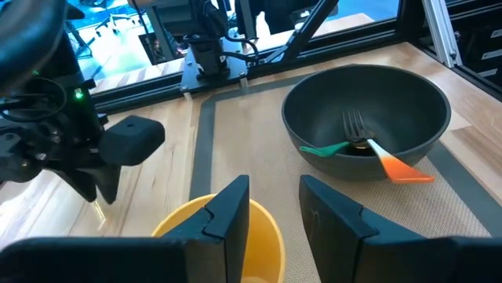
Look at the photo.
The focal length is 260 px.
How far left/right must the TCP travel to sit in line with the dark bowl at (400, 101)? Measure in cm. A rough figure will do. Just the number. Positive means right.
+15
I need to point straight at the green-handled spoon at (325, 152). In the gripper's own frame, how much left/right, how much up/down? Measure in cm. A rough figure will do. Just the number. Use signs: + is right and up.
(+5, -2)
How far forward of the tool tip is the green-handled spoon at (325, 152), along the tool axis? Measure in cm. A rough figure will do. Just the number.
10
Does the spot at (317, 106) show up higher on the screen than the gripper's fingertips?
Yes
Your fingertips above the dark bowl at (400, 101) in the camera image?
No
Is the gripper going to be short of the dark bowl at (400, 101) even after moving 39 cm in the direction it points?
No
